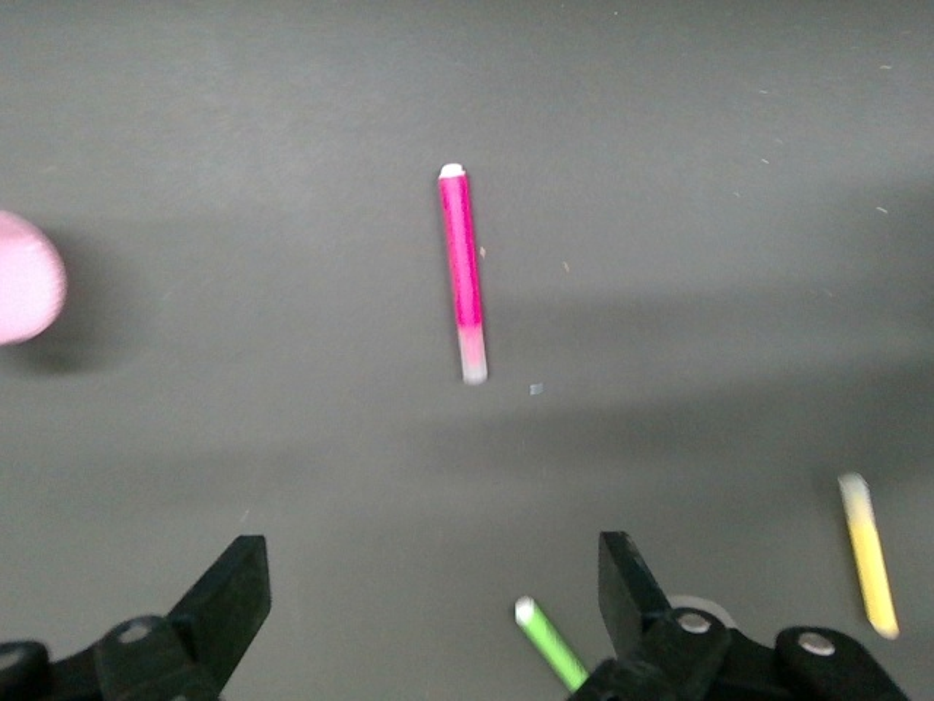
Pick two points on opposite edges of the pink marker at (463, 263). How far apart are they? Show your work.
True size ≈ 13.9 cm
Opposite edges: (451, 163), (478, 382)
Apparent size = √((478 − 451)² + (382 − 163)²) = 221 px
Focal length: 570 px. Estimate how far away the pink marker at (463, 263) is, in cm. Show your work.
Depth = focal length × true size / apparent size = 570 × 13.9 / 221 = 35.9 cm
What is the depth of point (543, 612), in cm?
42.2
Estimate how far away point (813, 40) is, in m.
0.33
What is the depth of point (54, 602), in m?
0.41
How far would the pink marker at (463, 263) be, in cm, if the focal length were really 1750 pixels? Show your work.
Depth = focal length × true size / apparent size = 1750 × 13.9 / 221 = 110.1 cm
